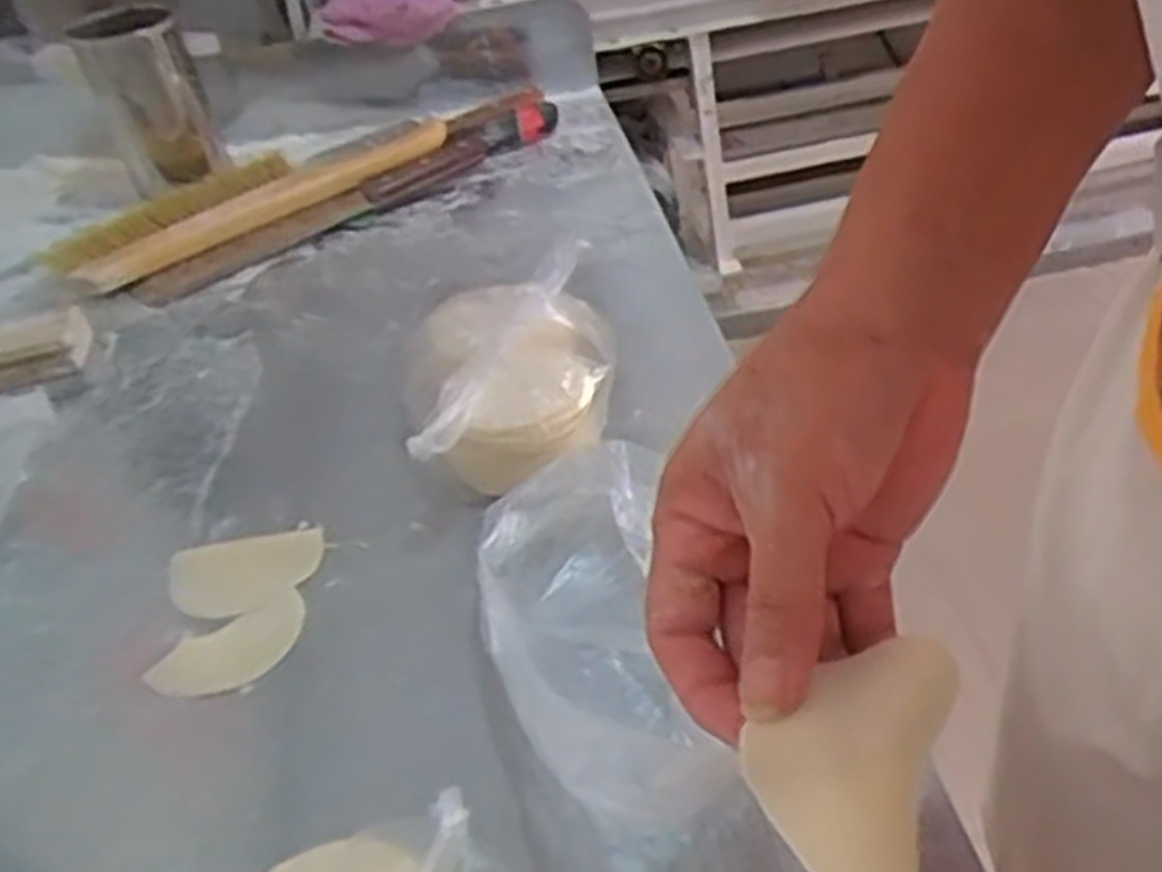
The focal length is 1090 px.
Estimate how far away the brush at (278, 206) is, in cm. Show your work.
Edges: (79, 284), (445, 125)
Real size across the view ≈ 35.8 cm
Size in pixels = √((445 - 79)² + (284 - 125)²) = 399 px
Depth = focal length × real size / size in pixels = 1090 × 35.8 / 399 = 97.8 cm
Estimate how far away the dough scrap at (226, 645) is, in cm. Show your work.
Edges: (144, 683), (306, 609)
Real size across the view ≈ 9.4 cm
Size in pixels = √((306 - 144)² + (683 - 609)²) = 178 px
Depth = focal length × real size / size in pixels = 1090 × 9.4 / 178 = 57.6 cm
